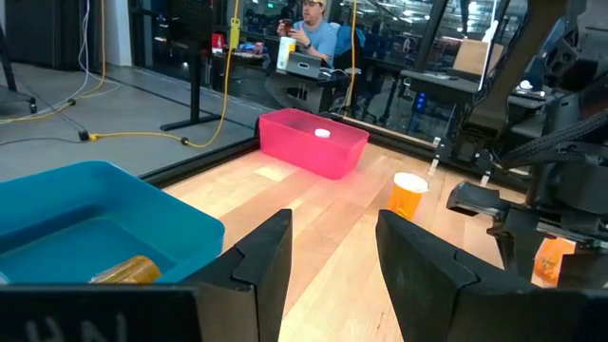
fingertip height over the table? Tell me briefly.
I'd estimate 162 millimeters.
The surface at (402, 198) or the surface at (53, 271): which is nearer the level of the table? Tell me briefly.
The surface at (53, 271) is lower.
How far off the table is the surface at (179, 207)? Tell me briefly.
Its height is 58 millimeters.
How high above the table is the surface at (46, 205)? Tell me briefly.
It's 33 millimeters up.
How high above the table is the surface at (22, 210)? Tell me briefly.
It's 35 millimeters up.
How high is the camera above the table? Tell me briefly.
It's 222 millimeters up.
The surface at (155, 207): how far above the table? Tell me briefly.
It's 46 millimeters up.
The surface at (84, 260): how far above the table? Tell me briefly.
It's 0 millimeters up.
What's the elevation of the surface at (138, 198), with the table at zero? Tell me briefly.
It's 46 millimeters up.
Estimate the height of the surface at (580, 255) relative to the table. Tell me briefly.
It's 93 millimeters up.
